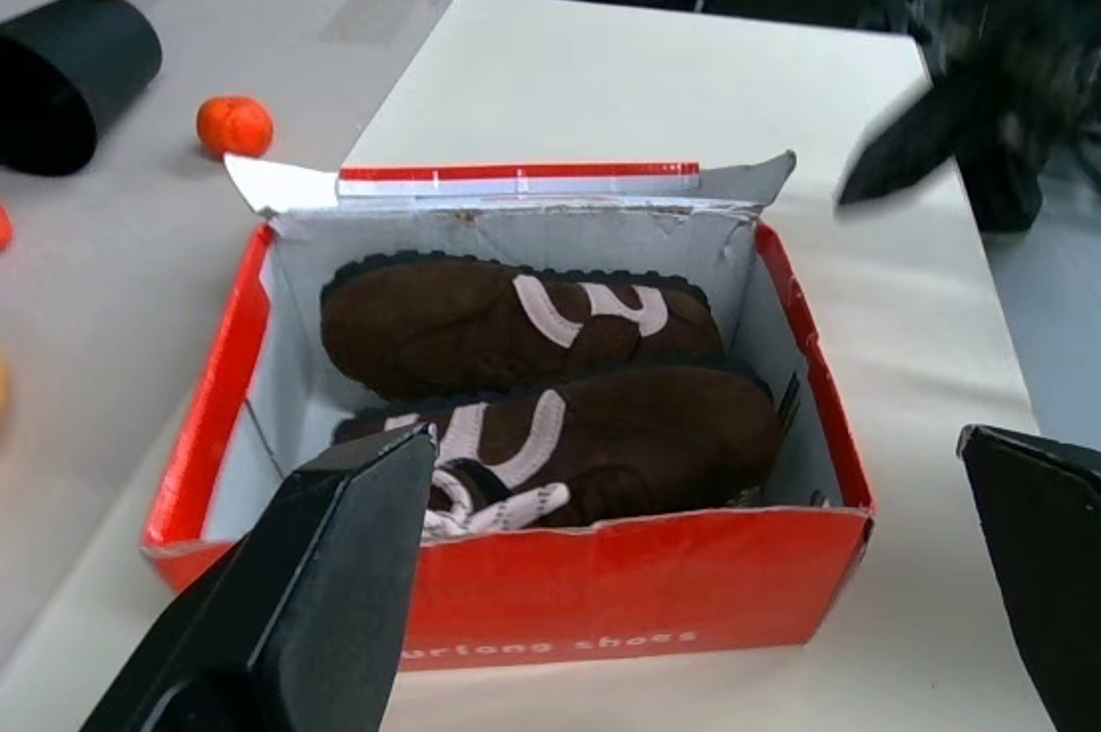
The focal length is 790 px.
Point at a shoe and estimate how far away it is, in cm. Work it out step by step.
Position in the image: (419, 327)
Edge pixels: (323, 336), (701, 293)
Size in the image = √((701 − 323)² + (336 − 293)²) = 380 px
True size ≈ 14.7 cm
Depth = focal length × true size / size in the image = 790 × 14.7 / 380 = 30.6 cm
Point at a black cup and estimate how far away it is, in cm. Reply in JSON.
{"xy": [82, 54], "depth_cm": 40.6}
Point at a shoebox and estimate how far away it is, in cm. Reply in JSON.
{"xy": [749, 575], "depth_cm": 23.9}
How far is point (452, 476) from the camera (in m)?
0.253
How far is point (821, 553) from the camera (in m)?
0.232
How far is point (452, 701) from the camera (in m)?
0.260
